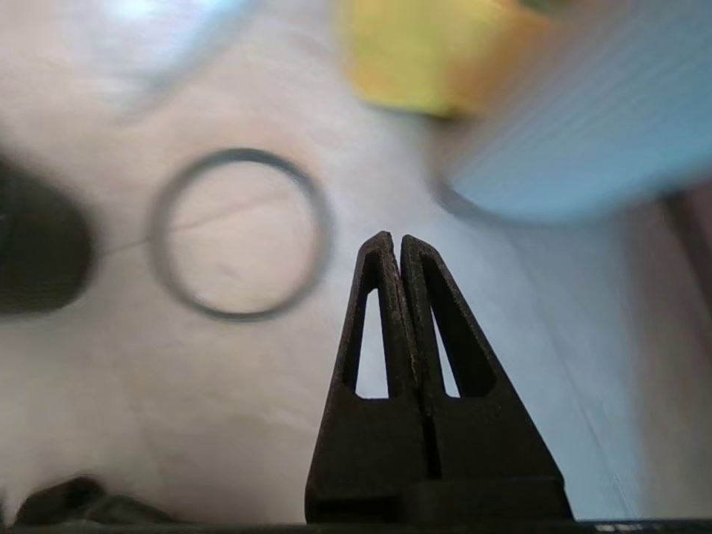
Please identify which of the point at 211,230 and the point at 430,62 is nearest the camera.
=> the point at 430,62
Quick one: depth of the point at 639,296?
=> 0.757 metres
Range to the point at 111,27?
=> 0.712 metres
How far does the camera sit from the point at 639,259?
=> 0.768 metres
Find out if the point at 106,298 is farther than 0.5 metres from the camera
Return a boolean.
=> true
